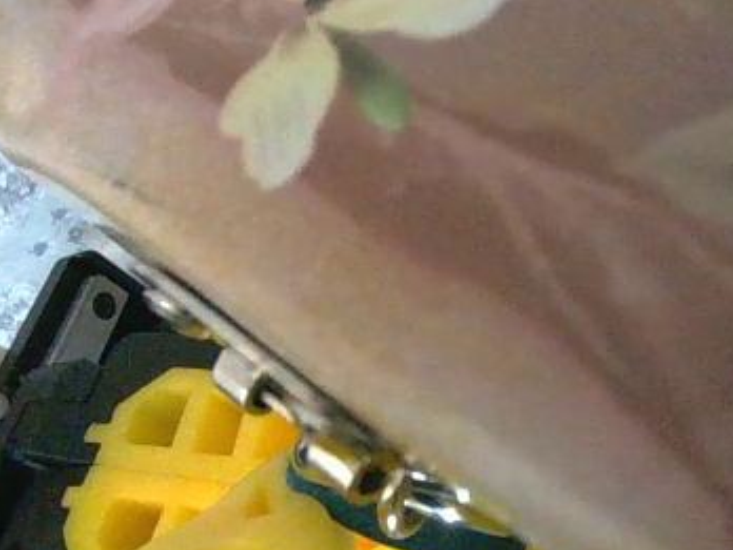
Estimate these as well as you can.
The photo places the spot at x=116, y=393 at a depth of fifteen centimetres.
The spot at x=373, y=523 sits eight centimetres from the camera.
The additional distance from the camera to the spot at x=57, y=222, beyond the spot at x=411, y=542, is fifty-nine centimetres.
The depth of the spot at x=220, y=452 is fourteen centimetres.
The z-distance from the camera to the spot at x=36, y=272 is sixty-seven centimetres.
